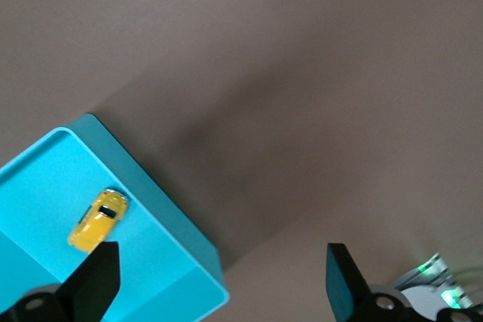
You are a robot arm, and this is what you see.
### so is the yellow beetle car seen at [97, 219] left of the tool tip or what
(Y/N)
Y

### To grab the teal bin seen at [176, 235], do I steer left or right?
left

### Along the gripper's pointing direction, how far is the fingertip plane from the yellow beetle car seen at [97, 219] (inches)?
12.5

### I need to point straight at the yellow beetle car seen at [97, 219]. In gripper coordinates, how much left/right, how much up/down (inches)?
7.9 to the left, 4.4 down

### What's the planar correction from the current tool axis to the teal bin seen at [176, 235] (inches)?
3.2 to the left, 4.6 down

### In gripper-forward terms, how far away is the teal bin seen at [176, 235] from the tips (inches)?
11.1

